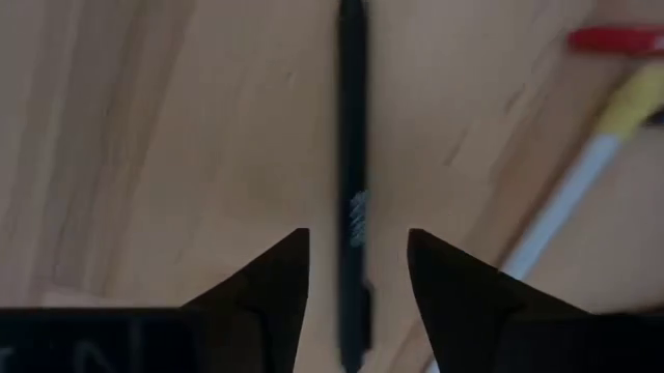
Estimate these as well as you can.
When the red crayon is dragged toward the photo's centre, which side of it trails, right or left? Right.
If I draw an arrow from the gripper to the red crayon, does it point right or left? Right.
